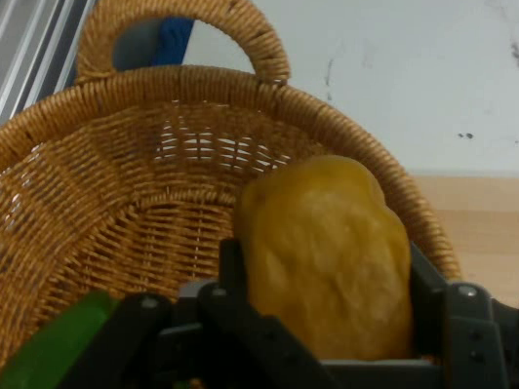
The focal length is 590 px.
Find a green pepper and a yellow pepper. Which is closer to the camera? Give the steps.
Green pepper: pixel (54, 353), depth ~ 24.7 cm
Yellow pepper: pixel (328, 256), depth ~ 14.7 cm
Depths: 14.7 < 24.7
Closer: yellow pepper
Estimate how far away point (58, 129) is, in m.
0.317
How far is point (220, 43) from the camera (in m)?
0.422
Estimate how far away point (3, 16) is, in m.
0.513
